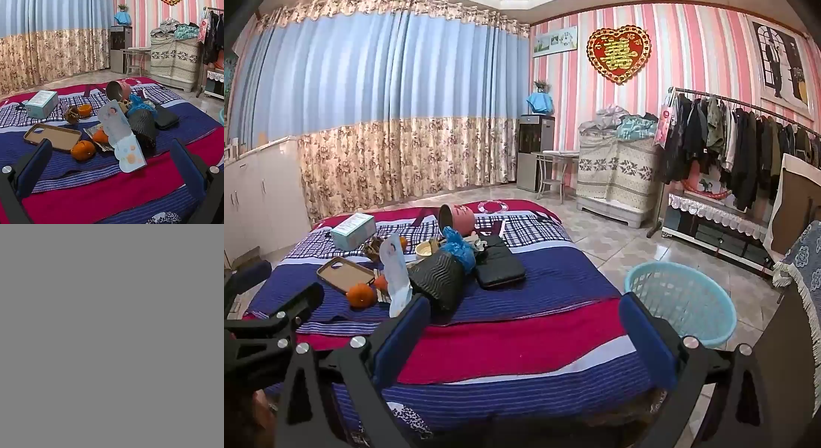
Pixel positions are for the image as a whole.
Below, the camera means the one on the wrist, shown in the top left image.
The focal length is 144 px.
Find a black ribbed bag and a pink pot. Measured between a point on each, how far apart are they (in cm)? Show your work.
Black ribbed bag: at (144, 126), depth: about 28.7 cm
Pink pot: at (118, 91), depth: about 49.1 cm
Offset across the image: about 9.4 cm
Depth offset = 49.1 - 28.7 = 20.4 cm
Distance = sqrt(offset across the image^2 + depth offset^2) = sqrt(9.4^2 + 20.4^2) = 22.5 cm
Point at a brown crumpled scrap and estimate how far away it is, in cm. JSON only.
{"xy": [72, 114], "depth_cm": 36.2}
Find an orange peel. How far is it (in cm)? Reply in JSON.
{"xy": [83, 149], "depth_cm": 26.8}
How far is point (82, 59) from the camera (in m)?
2.833
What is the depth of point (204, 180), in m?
0.055
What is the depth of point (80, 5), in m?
2.357
